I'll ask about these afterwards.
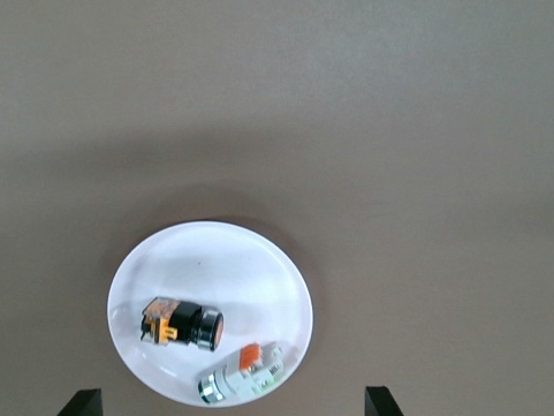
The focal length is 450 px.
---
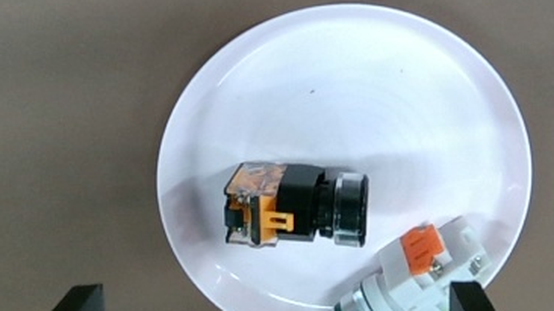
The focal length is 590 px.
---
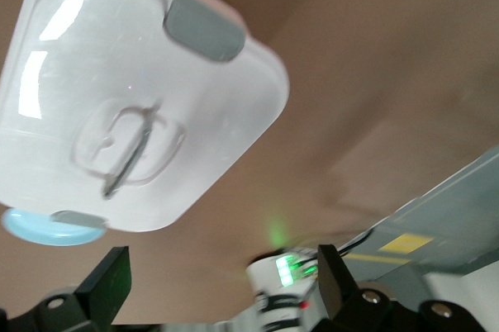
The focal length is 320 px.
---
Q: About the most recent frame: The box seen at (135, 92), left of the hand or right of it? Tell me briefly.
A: I'd say left.
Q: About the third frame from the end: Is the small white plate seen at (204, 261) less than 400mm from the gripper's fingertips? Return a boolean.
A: True
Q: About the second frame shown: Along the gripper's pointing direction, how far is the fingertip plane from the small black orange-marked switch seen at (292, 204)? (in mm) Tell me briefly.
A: I'd say 104mm.
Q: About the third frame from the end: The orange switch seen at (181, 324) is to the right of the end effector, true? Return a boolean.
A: False
